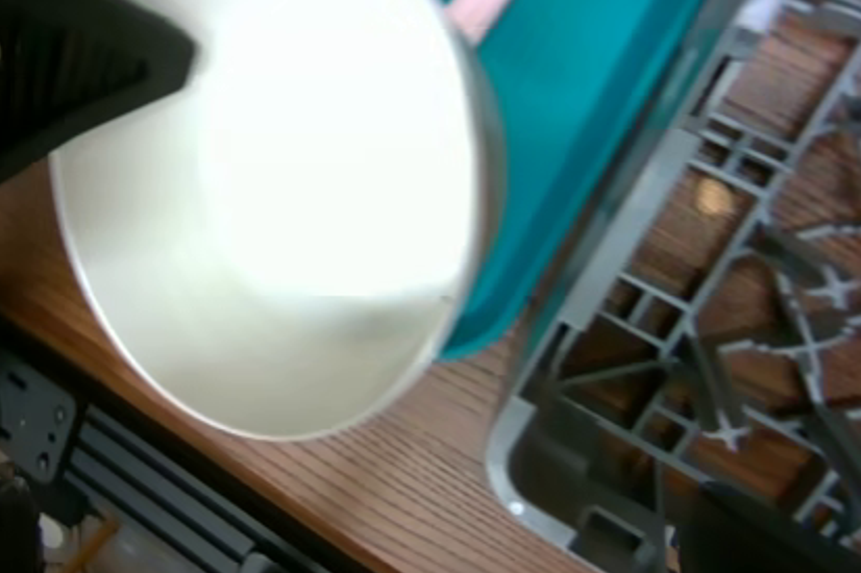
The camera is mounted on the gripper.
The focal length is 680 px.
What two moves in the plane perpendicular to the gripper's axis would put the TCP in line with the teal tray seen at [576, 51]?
right: 90 millimetres, then up: 36 millimetres
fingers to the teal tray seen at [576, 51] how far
245 millimetres
